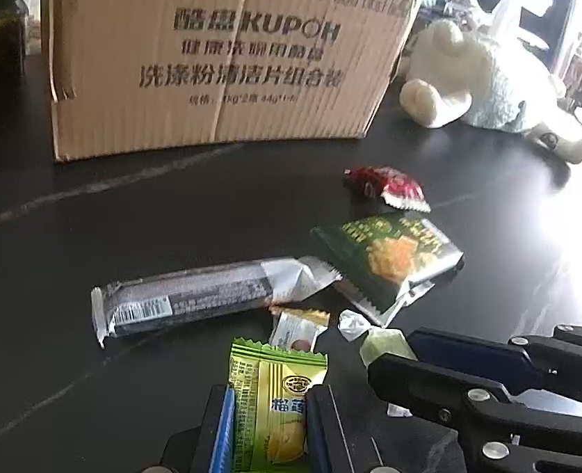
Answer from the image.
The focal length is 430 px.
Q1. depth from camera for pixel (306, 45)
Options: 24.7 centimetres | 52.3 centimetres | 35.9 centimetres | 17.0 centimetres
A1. 24.7 centimetres

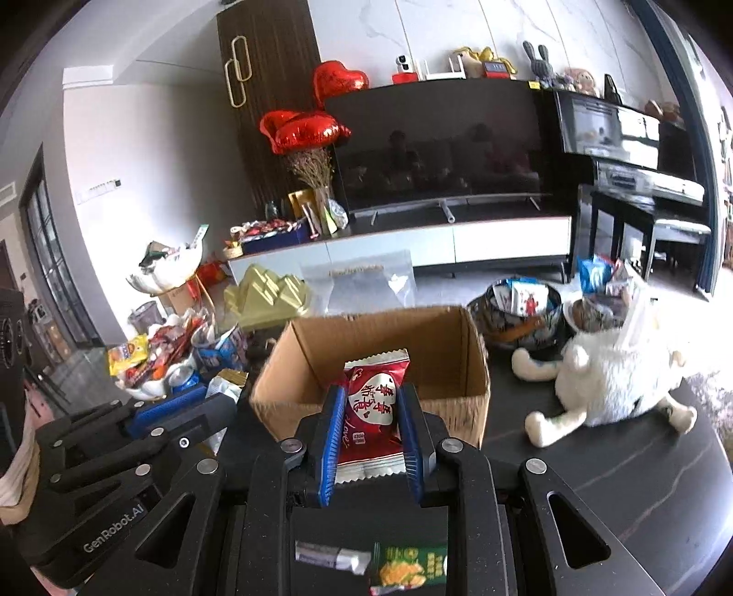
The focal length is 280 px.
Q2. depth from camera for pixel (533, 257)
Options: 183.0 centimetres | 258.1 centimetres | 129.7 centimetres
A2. 129.7 centimetres

